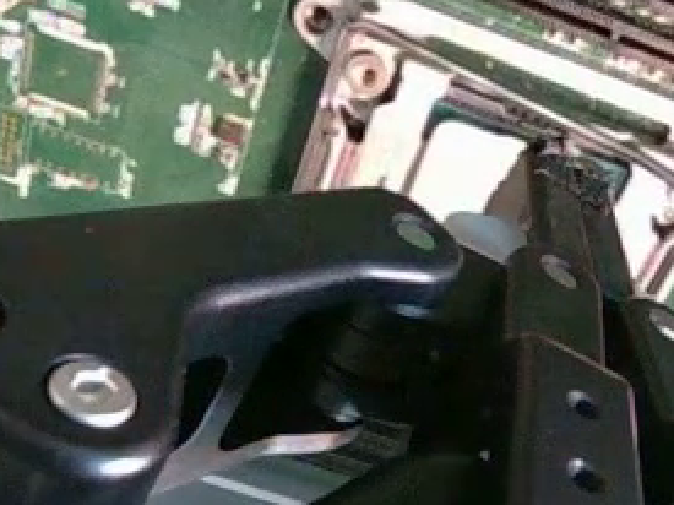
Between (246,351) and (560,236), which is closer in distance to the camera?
(246,351)

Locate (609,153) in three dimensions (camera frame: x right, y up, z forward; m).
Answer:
(0.055, 0.020, 0.190)

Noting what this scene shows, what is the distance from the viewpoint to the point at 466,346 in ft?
0.36

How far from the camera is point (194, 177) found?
21.4 cm

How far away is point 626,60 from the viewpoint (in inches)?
7.21

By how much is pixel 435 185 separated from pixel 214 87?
4.9 cm

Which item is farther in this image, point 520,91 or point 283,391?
point 520,91

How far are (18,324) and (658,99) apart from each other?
0.469ft

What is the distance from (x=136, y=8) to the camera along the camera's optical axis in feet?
0.64

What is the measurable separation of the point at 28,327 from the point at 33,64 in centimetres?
14.1

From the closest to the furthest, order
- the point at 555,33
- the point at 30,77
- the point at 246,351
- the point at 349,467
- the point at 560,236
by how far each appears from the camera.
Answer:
the point at 246,351
the point at 560,236
the point at 555,33
the point at 30,77
the point at 349,467

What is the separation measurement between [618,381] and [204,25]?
0.13 m

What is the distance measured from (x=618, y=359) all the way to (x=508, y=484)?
1.75 inches

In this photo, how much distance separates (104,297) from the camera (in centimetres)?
8.5

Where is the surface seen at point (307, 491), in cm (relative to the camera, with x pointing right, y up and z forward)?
(-0.7, -6.2, 25.3)

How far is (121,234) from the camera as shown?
0.09 metres

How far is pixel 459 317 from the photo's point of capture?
4.39 inches

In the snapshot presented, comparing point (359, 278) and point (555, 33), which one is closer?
point (359, 278)

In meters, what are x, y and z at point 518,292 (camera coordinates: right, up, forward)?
(0.021, -0.005, 0.111)

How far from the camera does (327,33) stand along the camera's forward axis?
19.1cm

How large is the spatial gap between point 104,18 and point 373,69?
5.5 cm

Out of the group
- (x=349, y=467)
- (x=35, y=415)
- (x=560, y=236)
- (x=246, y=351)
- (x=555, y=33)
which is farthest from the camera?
(x=349, y=467)

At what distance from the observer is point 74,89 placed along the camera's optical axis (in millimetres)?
208
